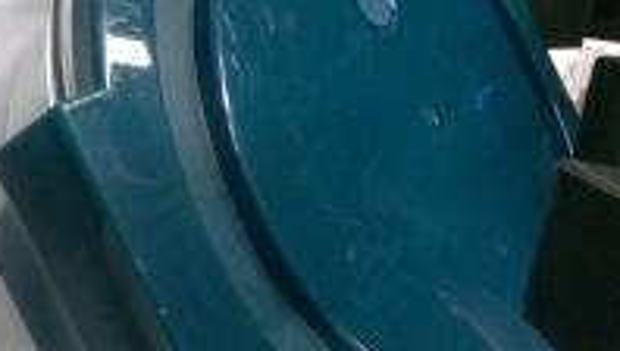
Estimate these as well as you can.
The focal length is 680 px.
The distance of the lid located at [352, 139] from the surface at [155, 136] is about 0.040 m.
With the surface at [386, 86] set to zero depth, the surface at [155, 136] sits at -0.043 m.
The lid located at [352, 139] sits 0.116 m from the camera.
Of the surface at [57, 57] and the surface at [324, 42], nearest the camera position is the surface at [57, 57].
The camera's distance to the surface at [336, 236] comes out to 0.106 m.
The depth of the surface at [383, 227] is 0.116 m.
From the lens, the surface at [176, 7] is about 0.099 m away.
